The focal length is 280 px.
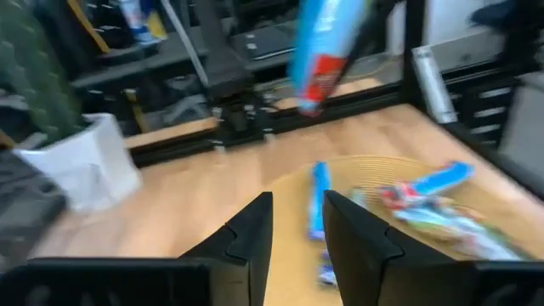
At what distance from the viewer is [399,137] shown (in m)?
0.489

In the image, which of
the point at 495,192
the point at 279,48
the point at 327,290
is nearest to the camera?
the point at 327,290

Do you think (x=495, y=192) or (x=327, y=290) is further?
(x=495, y=192)

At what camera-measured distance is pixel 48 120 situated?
0.442 metres

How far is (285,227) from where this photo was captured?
1.218 feet

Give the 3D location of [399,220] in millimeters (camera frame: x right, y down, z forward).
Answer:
(147, 76, 322)

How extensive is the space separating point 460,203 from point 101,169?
544 mm

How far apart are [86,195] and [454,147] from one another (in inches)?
25.03

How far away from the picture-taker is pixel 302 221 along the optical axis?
373mm

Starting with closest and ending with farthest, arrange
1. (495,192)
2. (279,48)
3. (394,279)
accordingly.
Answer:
(394,279) < (495,192) < (279,48)

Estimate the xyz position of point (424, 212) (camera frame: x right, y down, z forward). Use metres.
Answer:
(0.166, 0.063, 0.303)

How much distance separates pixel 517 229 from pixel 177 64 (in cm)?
95.1

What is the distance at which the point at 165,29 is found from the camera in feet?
3.831

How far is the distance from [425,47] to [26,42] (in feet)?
2.121

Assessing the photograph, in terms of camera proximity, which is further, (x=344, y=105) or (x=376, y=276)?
(x=344, y=105)

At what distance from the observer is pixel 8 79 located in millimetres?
410

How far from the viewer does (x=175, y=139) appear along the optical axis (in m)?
0.660

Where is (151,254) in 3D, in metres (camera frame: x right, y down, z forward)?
(-0.176, 0.142, 0.393)

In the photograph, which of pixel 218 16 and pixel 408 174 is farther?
pixel 218 16

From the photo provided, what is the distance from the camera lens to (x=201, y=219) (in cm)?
43.1

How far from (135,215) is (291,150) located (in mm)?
305

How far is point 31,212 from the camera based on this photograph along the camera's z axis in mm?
485

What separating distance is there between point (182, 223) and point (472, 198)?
1.327ft
